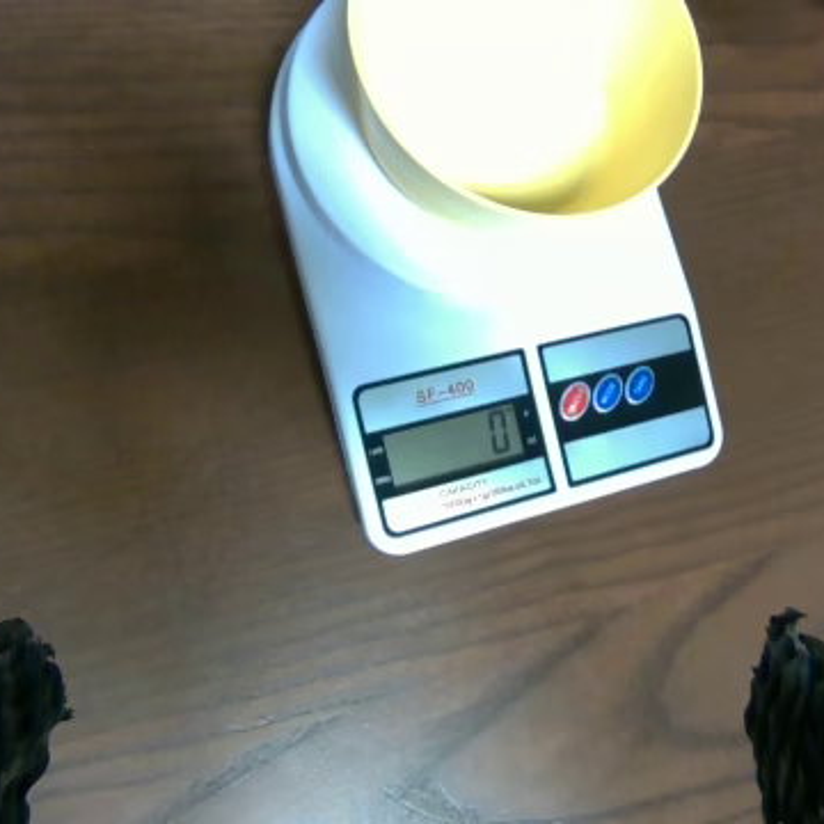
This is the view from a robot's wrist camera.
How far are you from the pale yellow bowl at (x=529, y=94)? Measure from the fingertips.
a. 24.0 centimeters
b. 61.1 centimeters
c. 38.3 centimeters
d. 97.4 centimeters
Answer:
a.
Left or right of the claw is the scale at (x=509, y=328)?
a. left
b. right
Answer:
b.
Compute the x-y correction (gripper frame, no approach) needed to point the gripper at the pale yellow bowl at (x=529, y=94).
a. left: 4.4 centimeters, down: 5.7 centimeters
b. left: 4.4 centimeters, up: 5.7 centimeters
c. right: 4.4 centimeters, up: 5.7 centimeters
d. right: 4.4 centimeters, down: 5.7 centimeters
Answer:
c.
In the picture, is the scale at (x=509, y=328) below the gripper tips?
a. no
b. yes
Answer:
a.
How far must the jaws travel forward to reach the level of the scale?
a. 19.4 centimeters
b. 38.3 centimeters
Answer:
a.
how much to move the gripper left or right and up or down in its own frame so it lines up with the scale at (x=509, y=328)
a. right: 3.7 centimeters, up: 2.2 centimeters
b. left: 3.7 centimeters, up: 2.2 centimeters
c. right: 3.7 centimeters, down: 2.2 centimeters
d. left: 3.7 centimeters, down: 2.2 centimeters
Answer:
c.
